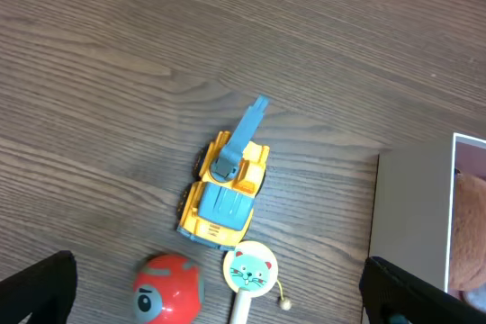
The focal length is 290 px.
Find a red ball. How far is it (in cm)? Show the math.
Position in the image: (168, 284)
Endpoints: (133, 289), (203, 289)
Span in the image = 203 - 133 = 70 px
Physical span ≈ 5.5 cm
Distance = focal length * physical span / span in the image = 290 * 5.5 / 70 = 22.8 cm
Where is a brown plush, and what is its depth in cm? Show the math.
Position in the image: (481, 219)
Endpoints: (476, 287), (483, 180)
Span in the image = sqrt((483 - 476)^2 + (287 - 180)^2) = 107 px
Physical span ≈ 9.0 cm
Distance = focal length * physical span / span in the image = 290 * 9.0 / 107 = 24.4 cm
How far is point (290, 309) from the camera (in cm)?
28.5
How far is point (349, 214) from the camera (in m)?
0.311
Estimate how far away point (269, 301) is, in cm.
28.3
